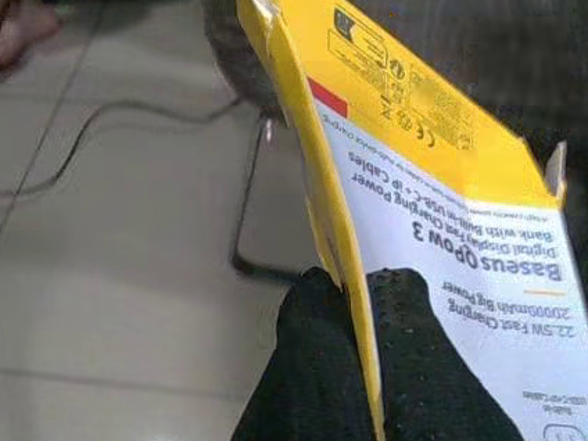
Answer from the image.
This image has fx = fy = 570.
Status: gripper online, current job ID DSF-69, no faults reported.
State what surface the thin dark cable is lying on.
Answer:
the tiled floor
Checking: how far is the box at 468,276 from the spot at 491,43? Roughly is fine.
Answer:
The real-world distance between the box at 468,276 and the spot at 491,43 is approximately 50 centimeters.
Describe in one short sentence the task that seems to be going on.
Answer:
A black gripper is holding the yellow and white packaging of a power bank.
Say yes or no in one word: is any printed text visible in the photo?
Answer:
Yes
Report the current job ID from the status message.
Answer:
DSF-69
